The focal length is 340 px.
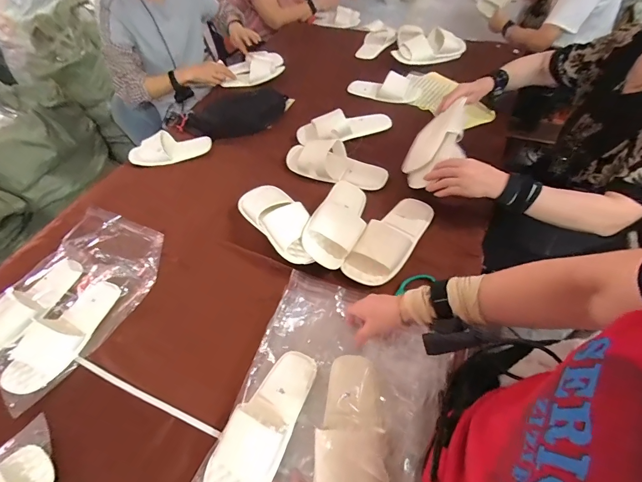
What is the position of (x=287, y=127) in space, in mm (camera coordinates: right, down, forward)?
(-104, -353, 1042)

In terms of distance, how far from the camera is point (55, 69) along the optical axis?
163.3cm

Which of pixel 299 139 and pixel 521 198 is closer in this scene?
pixel 521 198

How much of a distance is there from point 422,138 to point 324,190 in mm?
274

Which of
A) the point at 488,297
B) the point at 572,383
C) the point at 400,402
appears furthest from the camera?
the point at 400,402

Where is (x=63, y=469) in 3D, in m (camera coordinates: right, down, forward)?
(-0.382, 0.338, 0.497)

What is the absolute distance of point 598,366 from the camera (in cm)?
23.3

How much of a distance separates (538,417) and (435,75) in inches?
45.18

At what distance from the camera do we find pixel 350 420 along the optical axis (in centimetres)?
50.6

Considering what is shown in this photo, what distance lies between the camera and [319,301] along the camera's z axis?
0.62 meters

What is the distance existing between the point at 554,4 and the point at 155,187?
177.1 centimetres

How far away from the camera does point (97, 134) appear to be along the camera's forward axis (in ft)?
5.44

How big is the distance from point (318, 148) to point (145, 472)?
74.4 centimetres

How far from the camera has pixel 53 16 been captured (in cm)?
206.3

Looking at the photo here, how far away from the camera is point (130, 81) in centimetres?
112.6

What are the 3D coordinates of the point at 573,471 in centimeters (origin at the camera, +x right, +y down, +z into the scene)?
(15.6, 14.3, 20.7)

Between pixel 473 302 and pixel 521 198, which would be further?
pixel 521 198

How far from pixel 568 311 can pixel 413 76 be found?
40.62 inches

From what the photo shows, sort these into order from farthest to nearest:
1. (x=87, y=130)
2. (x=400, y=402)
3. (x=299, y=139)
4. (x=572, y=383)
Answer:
(x=87, y=130) > (x=299, y=139) > (x=400, y=402) > (x=572, y=383)

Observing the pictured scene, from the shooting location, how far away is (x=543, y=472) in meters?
0.22

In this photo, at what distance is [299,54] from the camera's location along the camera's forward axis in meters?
1.30

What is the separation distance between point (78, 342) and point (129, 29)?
1057 millimetres

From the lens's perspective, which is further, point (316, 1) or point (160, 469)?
point (316, 1)
